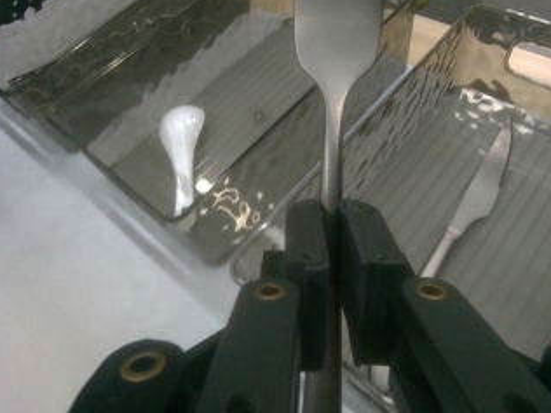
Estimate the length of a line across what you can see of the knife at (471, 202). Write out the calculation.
Physical size ≈ 2.0 cm
Edges: (462, 197), (488, 211)
Apparent size = √((488 - 462)² + (211 - 197)²) = 30 px
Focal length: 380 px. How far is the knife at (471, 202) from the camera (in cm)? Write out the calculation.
Distance = focal length · physical size / apparent size = 380 · 2.0 / 30 = 25.3 cm
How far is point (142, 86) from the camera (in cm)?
31.9
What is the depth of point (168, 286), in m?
0.274
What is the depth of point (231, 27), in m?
0.360
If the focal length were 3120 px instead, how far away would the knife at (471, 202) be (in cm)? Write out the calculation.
Distance = focal length · physical size / apparent size = 3120 · 2.0 / 30 = 208.0 cm
